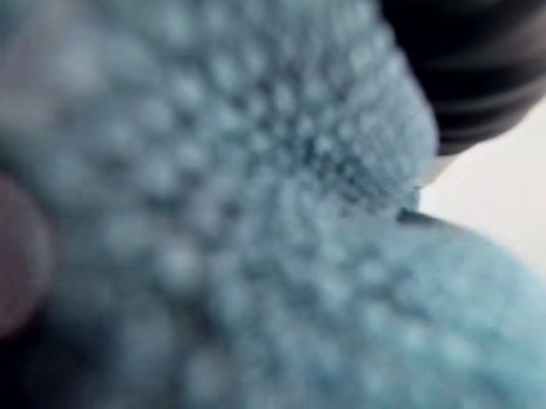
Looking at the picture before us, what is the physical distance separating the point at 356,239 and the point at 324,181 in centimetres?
1.7

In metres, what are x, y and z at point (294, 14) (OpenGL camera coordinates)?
(0.003, 0.041, -0.052)

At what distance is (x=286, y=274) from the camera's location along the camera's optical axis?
0.05 metres

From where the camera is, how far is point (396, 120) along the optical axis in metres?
0.08

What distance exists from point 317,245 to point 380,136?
1.58 inches

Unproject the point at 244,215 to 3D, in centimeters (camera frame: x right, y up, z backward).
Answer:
(-0.7, 0.0, -5.1)

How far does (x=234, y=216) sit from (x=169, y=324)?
0.067ft

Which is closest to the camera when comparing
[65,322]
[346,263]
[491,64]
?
[65,322]

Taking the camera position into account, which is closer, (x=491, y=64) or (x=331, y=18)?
(x=331, y=18)

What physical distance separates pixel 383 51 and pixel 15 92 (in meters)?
0.08

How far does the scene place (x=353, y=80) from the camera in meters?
0.07

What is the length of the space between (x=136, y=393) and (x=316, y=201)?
50 mm

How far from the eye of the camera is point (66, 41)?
0.04 metres

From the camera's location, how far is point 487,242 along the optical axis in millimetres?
85

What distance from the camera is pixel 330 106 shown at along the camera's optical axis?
0.209 feet

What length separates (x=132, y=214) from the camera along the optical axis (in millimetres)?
43

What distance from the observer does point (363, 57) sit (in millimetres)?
65

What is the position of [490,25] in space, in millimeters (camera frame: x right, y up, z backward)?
(78, 70, -92)

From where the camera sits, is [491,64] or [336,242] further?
[491,64]

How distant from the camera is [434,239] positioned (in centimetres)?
7.4

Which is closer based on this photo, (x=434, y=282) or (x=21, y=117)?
(x=21, y=117)

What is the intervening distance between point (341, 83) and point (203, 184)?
43mm

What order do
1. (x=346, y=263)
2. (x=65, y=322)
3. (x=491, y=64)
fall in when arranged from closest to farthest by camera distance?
1. (x=65, y=322)
2. (x=346, y=263)
3. (x=491, y=64)
